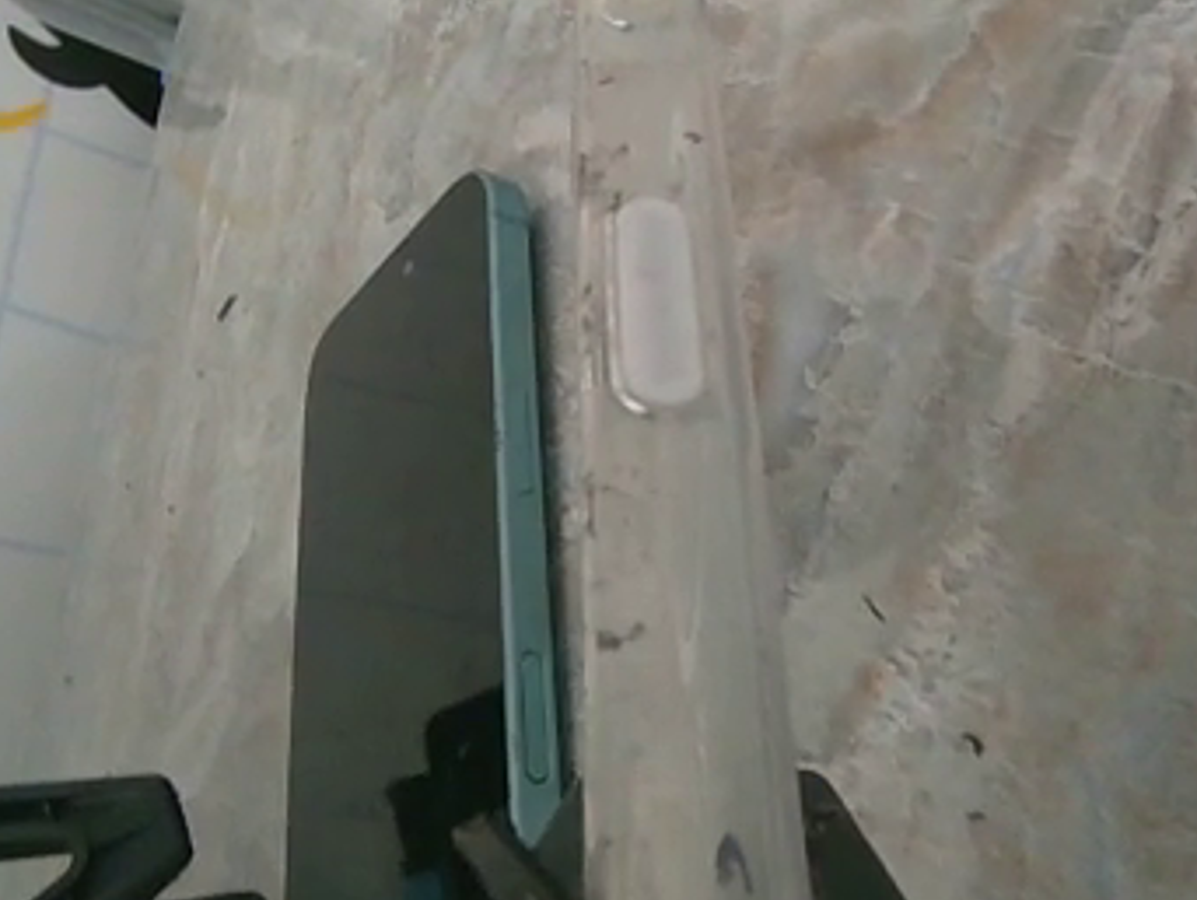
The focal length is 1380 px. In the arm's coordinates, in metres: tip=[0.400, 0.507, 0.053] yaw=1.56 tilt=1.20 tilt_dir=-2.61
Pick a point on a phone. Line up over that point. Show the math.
Phone: at (425, 681)
Spot straight below the gripper: (1073, 888)
Offset right in the picture ≈ -0.100 m
Offset up in the picture ≈ 0.036 m
Picture right, in the arm's axes = (cos(yaw), sin(yaw)) = (cos(1.56), sin(1.56)) = (0.011, 1.000)
Picture up, in the arm's axes = (-sin(yaw), cos(yaw)) = (-1.000, 0.011)
Move = offset right * picture right + offset up * picture up = -0.100 * (0.011, 1.000) + 0.036 * (-1.000, 0.011) = (-0.037, -0.100) m
Target = tip + move = (0.400, 0.507) + (-0.037, -0.100) = (0.363, 0.407) m
Length of the move = sqrt((-0.037)^2 + (-0.100)^2) = 0.107 m
Lined up to begin with (within 0.02 m)? 0.107 >= 0.02, so no
